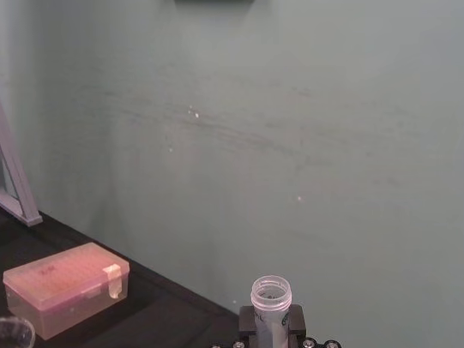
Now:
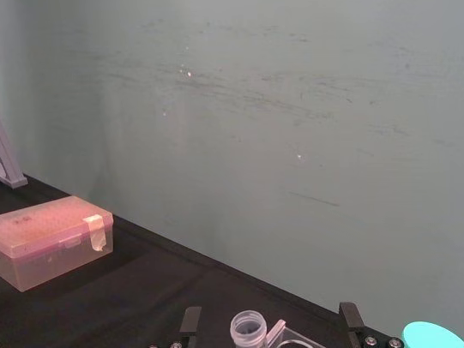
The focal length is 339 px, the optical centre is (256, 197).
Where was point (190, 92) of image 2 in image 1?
[197, 131]
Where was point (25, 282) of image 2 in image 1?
[48, 331]
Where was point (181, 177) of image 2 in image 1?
[184, 210]
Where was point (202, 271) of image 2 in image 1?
[210, 318]
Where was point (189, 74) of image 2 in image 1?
[196, 115]
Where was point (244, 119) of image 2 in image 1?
[247, 160]
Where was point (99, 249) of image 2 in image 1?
[116, 296]
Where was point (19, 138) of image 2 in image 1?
[24, 162]
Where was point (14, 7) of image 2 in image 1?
[30, 42]
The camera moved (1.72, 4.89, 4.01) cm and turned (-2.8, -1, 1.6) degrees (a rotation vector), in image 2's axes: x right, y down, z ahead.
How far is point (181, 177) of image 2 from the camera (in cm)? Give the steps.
Same point in image 1: (184, 210)
Lens distortion: small
Corrected for the turn = (184, 210) rotated by (2.8, 1, -1.6) degrees = (190, 195)
Disparity in y = 195 - 177 = 18 px
Pixels from centre = 195 - 197 = -2 px
Depth = (focal length * move down - pixels from centre * move ahead) / disparity = (339 * 4.89 - (-2) * 4.01) / 18 = (1657.71 - (-8.02)) / 18 = 1665.73 / 18 = 92.5 cm
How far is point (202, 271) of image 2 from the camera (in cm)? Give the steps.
Same point in image 1: (210, 318)
Lens distortion: small
Corrected for the turn = (210, 318) rotated by (2.8, 1, -1.6) degrees = (220, 301)
Disparity in y = 301 - 271 = 30 px
Pixels from centre = 301 - 197 = 104 px
Depth = (focal length * move down - pixels from centre * move ahead) / disparity = (339 * 4.89 - 104 * 4.01) / 30 = (1657.71 - 417.04) / 30 = 1240.67 / 30 = 41.4 cm
